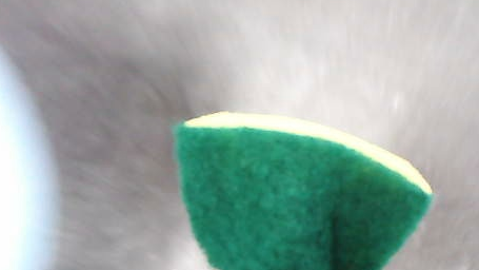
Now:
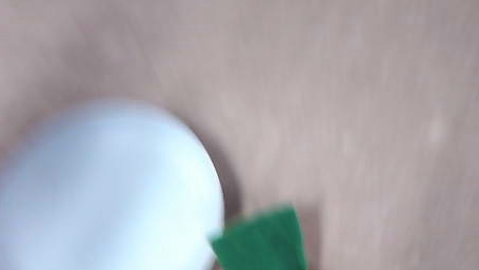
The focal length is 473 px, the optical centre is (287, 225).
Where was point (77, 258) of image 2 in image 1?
[29, 201]
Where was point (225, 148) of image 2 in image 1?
[240, 85]
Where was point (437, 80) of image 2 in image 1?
out of view
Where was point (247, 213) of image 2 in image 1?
hidden
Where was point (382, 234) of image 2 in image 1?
[425, 230]
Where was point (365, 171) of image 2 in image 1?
[416, 144]
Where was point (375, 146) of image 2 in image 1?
[433, 113]
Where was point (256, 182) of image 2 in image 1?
hidden
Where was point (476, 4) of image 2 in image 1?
out of view
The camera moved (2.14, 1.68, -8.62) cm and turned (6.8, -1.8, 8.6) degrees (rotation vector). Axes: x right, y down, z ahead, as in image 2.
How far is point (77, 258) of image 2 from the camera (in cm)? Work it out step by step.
In image 1: (29, 201)
Lens distortion: small
With the camera's turn undone = (29, 201) rotated by (-6.8, 1.8, -8.6) degrees = (50, 294)
Disparity in y = 294 − 258 = 36 px
Pixels from centre = 294 − 225 = 69 px
Depth = (focal length × move down − pixels from centre × move ahead) / disparity = (473 × 1.68 − 69 × (-8.62)) / 36 = (794.64 − (-594.78)) / 36 = 1389.42 / 36 = 38.6 cm
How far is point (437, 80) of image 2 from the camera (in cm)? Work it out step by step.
In image 1: out of view, so can't triangulate
Estimated depth ≈ 41.5 cm
